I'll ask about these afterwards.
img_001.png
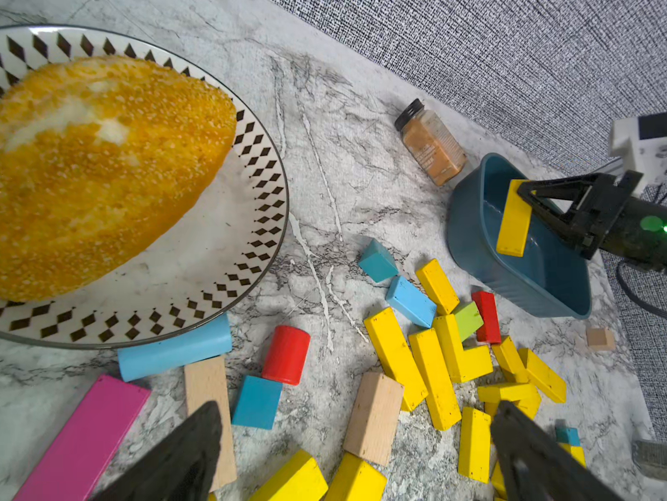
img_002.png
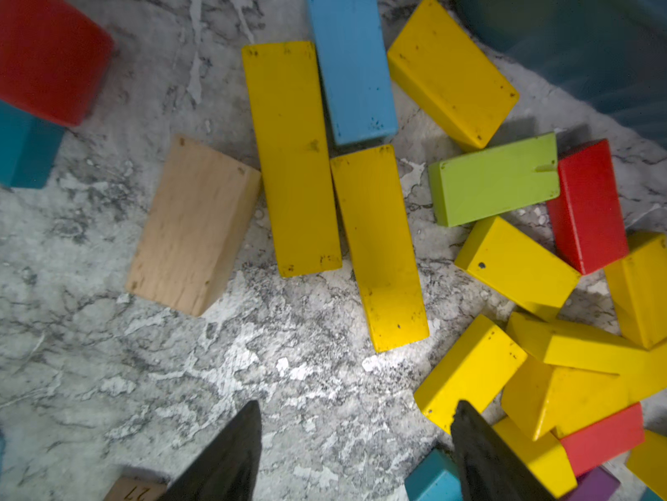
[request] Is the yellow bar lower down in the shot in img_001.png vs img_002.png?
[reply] yes
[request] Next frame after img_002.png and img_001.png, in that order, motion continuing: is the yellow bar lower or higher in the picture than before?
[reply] lower
